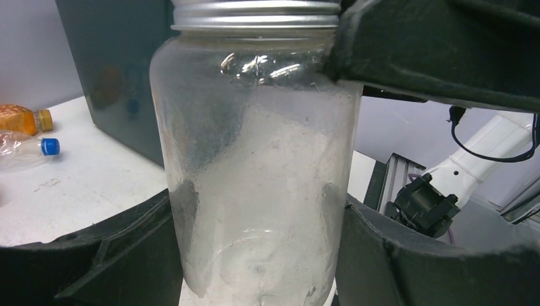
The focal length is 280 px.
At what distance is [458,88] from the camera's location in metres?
0.073

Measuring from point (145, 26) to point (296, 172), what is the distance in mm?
373

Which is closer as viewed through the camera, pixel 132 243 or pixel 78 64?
pixel 132 243

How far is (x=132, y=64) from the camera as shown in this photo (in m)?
0.414

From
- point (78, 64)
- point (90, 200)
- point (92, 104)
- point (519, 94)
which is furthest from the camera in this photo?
point (92, 104)

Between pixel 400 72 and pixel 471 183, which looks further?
pixel 471 183

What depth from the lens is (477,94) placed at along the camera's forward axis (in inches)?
2.99

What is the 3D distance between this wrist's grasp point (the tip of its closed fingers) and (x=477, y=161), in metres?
0.398

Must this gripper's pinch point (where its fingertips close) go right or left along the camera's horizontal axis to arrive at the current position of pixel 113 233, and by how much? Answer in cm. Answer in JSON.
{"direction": "left", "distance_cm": 3.9}

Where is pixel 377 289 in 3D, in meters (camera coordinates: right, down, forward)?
(0.030, 0.036, 0.075)

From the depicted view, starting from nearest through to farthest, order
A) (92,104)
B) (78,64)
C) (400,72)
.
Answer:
(400,72)
(78,64)
(92,104)

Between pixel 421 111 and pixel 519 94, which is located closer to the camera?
pixel 519 94

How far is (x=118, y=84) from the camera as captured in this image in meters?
0.458

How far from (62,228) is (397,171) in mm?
708

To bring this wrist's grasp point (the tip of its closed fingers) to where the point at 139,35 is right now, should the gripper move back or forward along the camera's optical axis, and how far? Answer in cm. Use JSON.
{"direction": "forward", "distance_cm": 22.5}

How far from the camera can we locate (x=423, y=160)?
0.733 meters

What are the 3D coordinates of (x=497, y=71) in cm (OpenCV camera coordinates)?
(6.7, -2.5, 7.9)

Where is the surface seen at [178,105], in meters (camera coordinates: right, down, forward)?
(-0.024, -0.014, 0.074)

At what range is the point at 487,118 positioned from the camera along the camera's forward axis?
61.5cm

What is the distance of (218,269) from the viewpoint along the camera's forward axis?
0.308 feet

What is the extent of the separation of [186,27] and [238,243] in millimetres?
65

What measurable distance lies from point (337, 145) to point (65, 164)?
22.48 inches

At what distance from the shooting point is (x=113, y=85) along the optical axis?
1.531ft

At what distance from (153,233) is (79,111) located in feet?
2.183

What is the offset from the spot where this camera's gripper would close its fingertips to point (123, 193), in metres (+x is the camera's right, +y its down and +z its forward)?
(-0.249, 0.048, 0.329)

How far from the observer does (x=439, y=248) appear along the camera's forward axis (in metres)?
0.062

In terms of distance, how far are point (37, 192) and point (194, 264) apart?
492 mm
